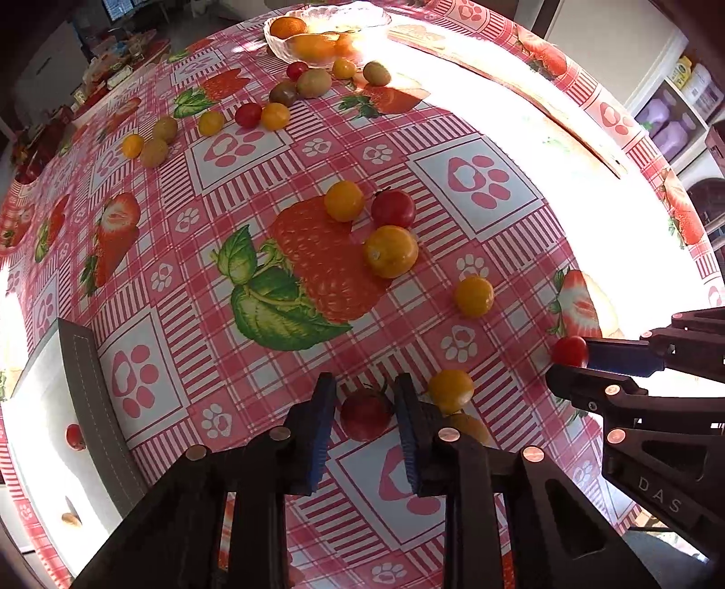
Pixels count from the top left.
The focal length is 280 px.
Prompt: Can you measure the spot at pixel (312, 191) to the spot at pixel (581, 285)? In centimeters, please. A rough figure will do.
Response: 18 cm

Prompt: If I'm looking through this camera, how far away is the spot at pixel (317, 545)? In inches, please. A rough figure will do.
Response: 4 in

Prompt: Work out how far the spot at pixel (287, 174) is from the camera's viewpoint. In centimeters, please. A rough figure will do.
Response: 15 cm

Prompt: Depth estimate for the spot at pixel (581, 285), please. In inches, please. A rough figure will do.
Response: 5 in

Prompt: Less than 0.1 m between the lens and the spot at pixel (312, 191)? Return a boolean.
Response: False

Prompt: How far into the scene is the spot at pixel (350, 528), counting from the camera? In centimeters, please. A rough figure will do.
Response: 11 cm

